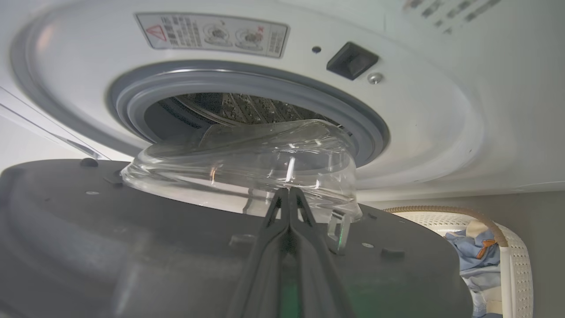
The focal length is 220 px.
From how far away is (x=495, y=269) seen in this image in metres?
0.324

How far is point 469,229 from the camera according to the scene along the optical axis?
377mm

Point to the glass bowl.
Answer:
(239, 159)

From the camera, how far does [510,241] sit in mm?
287

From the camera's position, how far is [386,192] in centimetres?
45.5

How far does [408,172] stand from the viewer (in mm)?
290

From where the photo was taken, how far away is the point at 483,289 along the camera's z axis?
1.063ft

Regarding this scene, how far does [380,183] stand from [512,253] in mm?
194

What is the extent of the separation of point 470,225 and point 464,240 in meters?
0.031

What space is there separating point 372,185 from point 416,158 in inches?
7.23

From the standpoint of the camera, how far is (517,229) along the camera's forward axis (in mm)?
371

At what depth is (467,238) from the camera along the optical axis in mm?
370

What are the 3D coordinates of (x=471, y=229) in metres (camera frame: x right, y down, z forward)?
(0.337, 0.125, 0.374)

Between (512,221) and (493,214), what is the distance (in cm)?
3.2

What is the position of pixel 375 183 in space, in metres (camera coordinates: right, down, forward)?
(0.167, 0.043, 0.386)

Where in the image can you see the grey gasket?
(247, 81)
